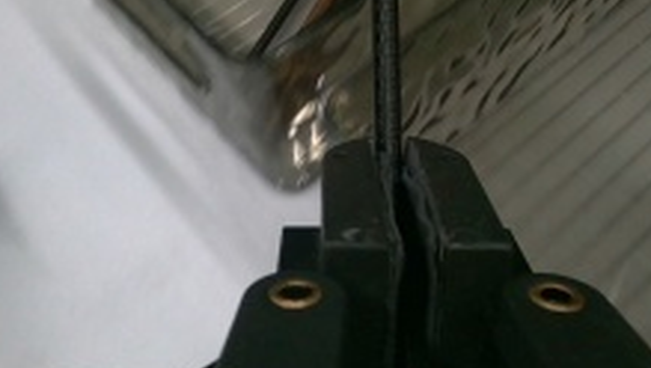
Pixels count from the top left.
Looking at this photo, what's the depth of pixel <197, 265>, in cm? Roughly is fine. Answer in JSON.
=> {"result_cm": 23}
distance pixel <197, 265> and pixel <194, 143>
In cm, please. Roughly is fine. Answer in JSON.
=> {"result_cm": 5}
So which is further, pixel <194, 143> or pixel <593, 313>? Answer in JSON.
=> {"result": "pixel <194, 143>"}
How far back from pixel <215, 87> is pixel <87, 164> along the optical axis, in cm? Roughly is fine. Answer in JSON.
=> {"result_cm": 5}
